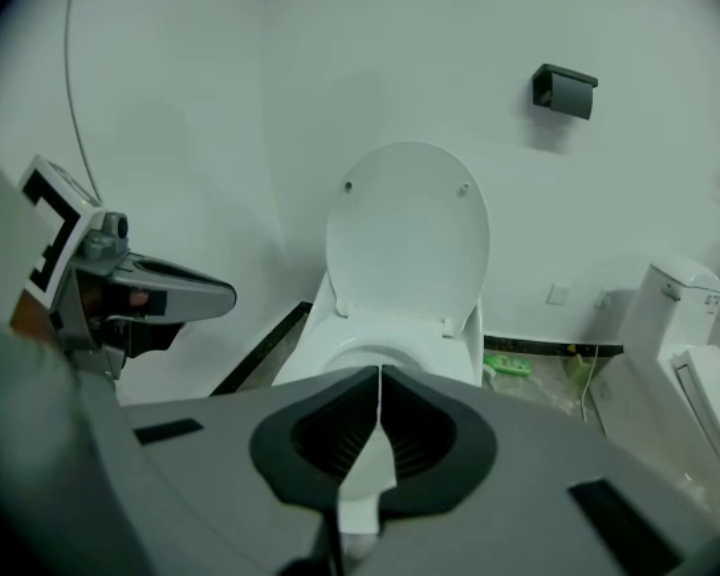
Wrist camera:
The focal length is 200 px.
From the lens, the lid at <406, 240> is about 416mm away.
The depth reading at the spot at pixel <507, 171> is 466mm.
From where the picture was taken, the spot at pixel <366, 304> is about 506mm away.
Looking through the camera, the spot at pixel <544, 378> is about 641mm away.
